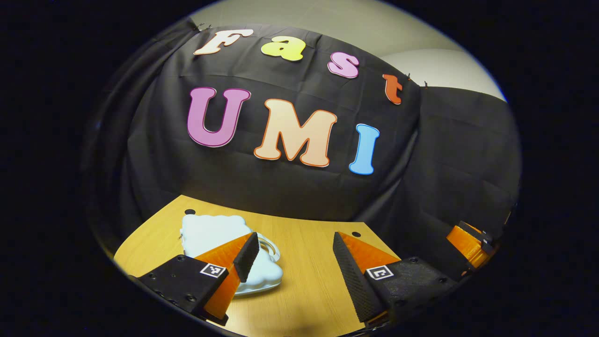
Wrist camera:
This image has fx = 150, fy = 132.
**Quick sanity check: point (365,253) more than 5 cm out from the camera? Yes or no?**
yes

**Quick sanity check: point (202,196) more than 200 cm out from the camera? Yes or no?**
no

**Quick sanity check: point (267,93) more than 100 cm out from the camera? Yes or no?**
no

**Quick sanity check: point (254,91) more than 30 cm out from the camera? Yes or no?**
yes

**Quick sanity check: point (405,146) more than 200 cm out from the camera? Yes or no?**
no

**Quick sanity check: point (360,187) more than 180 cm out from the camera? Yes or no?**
no

